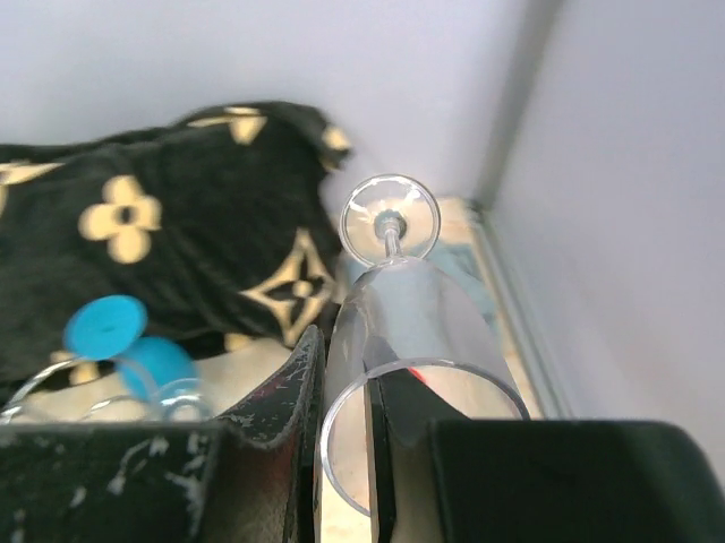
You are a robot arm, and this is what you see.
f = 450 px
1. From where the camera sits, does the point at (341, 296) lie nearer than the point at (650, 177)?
No.
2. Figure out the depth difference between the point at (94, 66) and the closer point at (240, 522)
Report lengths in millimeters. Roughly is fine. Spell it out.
Five hundred thirty millimetres.
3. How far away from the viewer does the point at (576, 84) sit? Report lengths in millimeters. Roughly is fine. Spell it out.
Five hundred fifty millimetres.
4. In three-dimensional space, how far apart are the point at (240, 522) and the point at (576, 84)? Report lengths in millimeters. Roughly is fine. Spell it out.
Six hundred thirty-six millimetres.
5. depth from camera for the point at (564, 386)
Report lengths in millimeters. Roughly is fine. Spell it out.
Six hundred seventy-six millimetres.
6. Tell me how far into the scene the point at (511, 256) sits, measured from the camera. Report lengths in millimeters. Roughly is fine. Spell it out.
Eight hundred twelve millimetres.
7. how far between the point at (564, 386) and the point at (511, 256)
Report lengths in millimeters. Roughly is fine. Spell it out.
Two hundred forty-nine millimetres.
